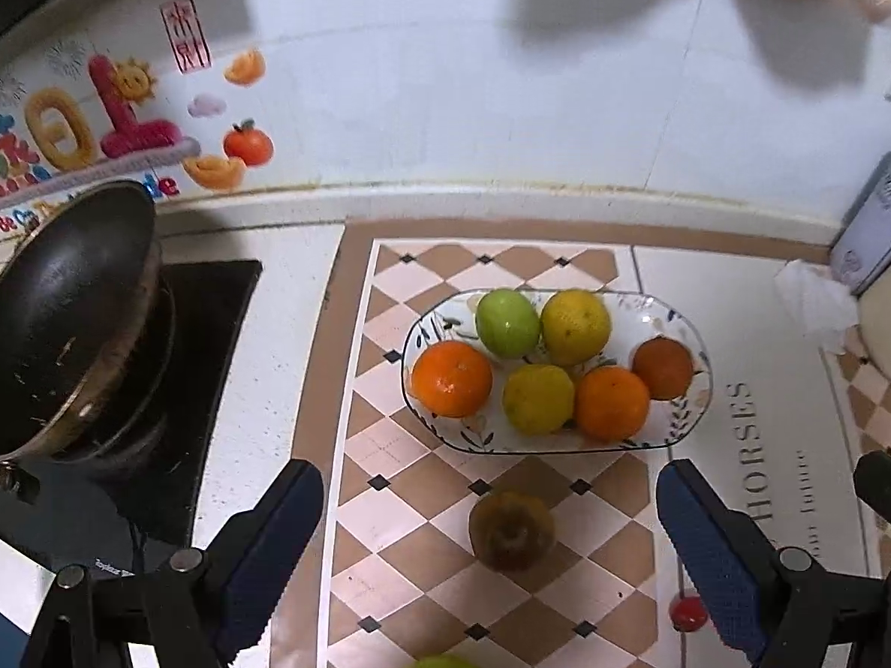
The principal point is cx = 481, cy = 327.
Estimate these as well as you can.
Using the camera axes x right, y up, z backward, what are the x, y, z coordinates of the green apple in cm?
1.7, 1.0, -37.9
